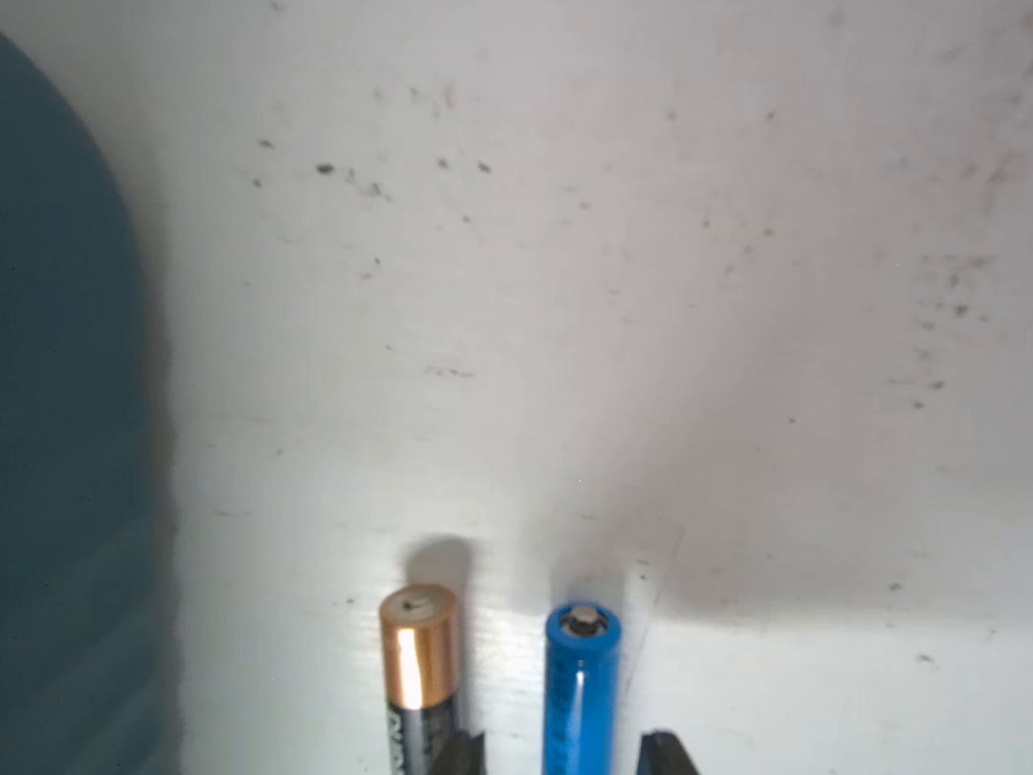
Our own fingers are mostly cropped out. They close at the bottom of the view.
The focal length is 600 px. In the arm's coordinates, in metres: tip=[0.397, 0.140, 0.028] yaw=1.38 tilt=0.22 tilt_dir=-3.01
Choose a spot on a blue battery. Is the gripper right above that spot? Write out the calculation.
Blue battery: at (577, 745)
Spot straight below the gripper: (552, 722)
Error right in the image ≈ 0.005 m
Error up in the image ≈ -0.004 m
Image right, in the arm's axes = (cos(yaw), sin(yaw)) = (cos(1.38), sin(1.38)) = (0.190, 0.982)
Image up, in the arm's axes = (-sin(yaw), cos(yaw)) = (-0.982, 0.190)
Move = error right × image right + error up × image up = 0.005 × (0.190, 0.982) + (-0.004) × (-0.982, 0.190) = (0.005, 0.004) m
Target = tip + move = (0.397, 0.140) + (0.005, 0.004) = (0.402, 0.144) m
Length of the move = √(0.005² + 0.004²) = 0.006 m
Lined up (within 0.02 m)? 0.006 < 0.02, so yes
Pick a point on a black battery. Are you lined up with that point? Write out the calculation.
Black battery: at (420, 680)
Spot straight below the gripper: (552, 722)
Error right in the image ≈ -0.023 m
Error up in the image ≈ 0.007 m
Image right, in the arm's axes = (cos(yaw), sin(yaw)) = (cos(1.38), sin(1.38)) = (0.190, 0.982)
Image up, in the arm's axes = (-sin(yaw), cos(yaw)) = (-0.982, 0.190)
Move = error right × image right + error up × image up = -0.023 × (0.190, 0.982) + 0.007 × (-0.982, 0.190) = (-0.011, -0.021) m
Target = tip + move = (0.397, 0.140) + (-0.011, -0.021) = (0.386, 0.119) m
Length of the move = √((-0.011)² + (-0.021)²) = 0.024 m
Lined up (within 0.02 m)? 0.024 ≥ 0.02, so no
